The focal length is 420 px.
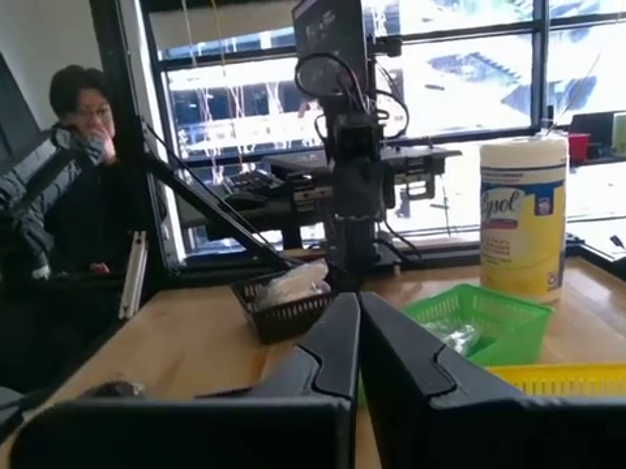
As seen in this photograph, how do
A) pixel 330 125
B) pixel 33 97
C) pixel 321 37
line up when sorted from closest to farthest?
pixel 330 125, pixel 321 37, pixel 33 97

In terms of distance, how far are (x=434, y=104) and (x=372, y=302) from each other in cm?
362.2

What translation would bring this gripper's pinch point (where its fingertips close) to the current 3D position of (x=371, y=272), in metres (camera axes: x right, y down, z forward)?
(0.086, 0.046, 0.607)

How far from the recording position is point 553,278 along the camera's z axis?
541 millimetres

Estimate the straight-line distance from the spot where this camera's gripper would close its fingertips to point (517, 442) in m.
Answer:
0.072

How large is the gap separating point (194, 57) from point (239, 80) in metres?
0.394

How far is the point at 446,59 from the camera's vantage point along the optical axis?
131.03 inches

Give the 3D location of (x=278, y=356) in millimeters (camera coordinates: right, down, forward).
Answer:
(-40, 142, 493)

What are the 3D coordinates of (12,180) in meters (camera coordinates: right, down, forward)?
(-0.521, -0.094, 0.739)

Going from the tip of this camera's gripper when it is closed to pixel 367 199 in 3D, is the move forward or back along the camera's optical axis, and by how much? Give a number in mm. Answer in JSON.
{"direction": "forward", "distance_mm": 371}

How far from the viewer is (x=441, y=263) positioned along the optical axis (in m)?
0.721

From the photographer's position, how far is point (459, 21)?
127.91 inches

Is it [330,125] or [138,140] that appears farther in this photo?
[138,140]

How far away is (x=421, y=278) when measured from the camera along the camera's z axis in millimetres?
683

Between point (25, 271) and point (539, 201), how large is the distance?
0.848 metres

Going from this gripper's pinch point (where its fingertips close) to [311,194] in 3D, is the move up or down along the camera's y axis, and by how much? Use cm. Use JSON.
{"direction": "up", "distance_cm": 6.7}

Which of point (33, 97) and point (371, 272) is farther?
point (33, 97)

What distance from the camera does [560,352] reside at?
0.437m

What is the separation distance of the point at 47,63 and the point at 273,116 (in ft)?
5.424

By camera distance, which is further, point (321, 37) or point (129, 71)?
point (321, 37)

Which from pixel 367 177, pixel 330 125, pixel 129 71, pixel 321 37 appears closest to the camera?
pixel 367 177

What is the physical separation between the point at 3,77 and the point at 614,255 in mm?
3363

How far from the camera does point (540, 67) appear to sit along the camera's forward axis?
3.254 metres

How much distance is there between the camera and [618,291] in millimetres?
559

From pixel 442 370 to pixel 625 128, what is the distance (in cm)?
262.4

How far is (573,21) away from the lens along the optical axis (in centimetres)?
314.0

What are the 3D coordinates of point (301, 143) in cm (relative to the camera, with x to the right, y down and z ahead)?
(-8.7, -74.3, 347.0)
